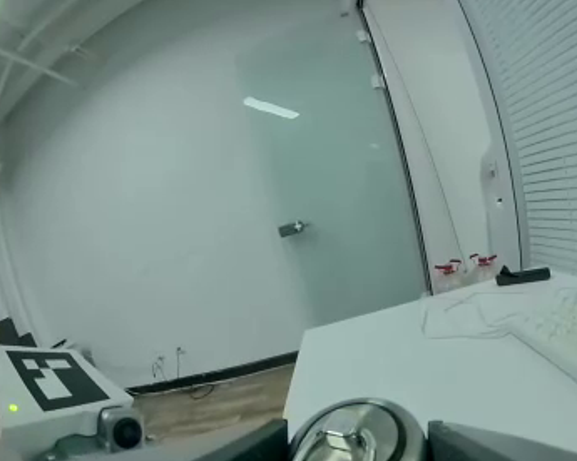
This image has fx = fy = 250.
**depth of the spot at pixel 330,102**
I'd estimate 164 centimeters.

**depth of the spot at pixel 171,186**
I'd estimate 196 centimeters.

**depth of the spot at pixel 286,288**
I'd estimate 180 centimeters.

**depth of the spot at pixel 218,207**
I'd estimate 189 centimeters.

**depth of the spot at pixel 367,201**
I'd estimate 162 centimeters.

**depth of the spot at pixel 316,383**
I'd estimate 31 centimeters.

